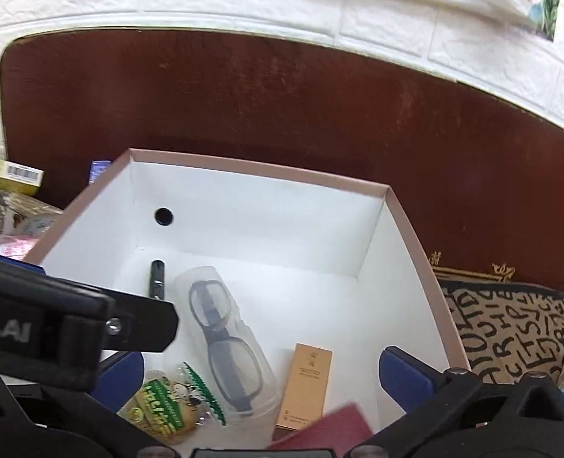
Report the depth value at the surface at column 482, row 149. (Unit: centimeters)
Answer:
36.5 cm
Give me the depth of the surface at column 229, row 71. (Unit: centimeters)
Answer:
32.8 cm
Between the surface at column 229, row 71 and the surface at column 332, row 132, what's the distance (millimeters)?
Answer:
119 mm
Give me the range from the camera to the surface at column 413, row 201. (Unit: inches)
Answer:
15.7 in
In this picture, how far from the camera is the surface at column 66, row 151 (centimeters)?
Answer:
35.6 cm
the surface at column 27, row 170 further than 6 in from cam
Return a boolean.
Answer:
true
